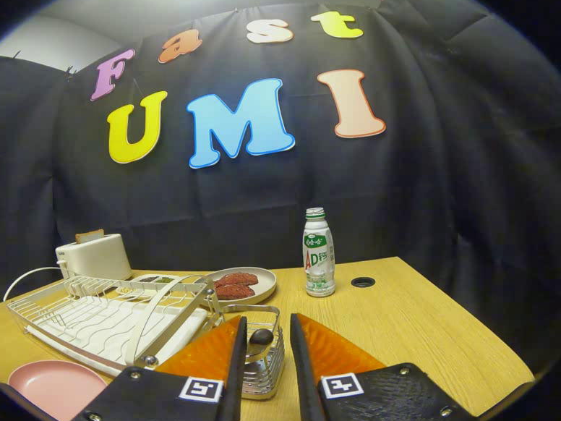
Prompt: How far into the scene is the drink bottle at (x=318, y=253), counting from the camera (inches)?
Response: Its depth is about 17.0 in.

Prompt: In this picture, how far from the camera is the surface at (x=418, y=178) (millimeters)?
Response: Around 638 mm.

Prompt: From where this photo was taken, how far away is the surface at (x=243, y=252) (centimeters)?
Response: About 70.6 cm from the camera.

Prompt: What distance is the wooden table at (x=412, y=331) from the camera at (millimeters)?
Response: Somewhere near 258 mm.

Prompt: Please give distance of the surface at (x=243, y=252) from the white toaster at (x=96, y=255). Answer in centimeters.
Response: Just about 44.6 cm.

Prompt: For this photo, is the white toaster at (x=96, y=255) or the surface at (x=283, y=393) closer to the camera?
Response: The closer one is the surface at (x=283, y=393).

